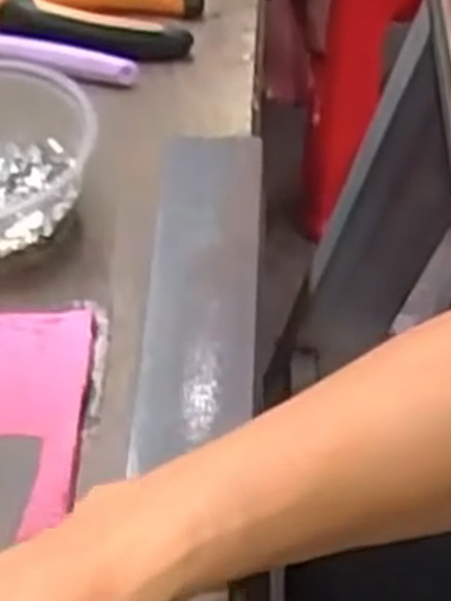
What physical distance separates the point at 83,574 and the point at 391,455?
4.13 inches

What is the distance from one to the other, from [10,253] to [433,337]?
206 millimetres

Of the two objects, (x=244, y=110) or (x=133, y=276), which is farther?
(x=244, y=110)

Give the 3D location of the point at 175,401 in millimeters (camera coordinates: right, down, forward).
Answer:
(-21, 42, 431)

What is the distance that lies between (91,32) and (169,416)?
251 millimetres

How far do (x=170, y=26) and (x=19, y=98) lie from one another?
0.398 ft

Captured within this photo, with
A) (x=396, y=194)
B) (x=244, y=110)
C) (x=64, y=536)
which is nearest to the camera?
(x=64, y=536)

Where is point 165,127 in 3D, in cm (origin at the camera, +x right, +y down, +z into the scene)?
(-3.0, -8.7, 55.3)

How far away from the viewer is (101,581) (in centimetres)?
29.3

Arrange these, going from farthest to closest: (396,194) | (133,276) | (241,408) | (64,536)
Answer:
(396,194) > (133,276) > (241,408) > (64,536)

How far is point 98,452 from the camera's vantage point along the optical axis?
0.422 meters

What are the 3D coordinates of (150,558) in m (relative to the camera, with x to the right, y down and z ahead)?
(-0.022, 0.075, 0.299)

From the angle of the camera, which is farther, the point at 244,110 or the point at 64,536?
the point at 244,110

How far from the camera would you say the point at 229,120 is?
0.558 meters

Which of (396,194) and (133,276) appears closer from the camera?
(133,276)

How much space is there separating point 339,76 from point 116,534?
4.067ft

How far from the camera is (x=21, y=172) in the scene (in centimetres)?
51.8

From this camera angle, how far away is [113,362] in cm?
44.9

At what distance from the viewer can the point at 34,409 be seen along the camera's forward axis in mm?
428

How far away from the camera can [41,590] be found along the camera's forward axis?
0.289 meters

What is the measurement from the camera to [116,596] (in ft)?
0.956

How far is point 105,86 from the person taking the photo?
57.3 cm

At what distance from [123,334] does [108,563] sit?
174 millimetres
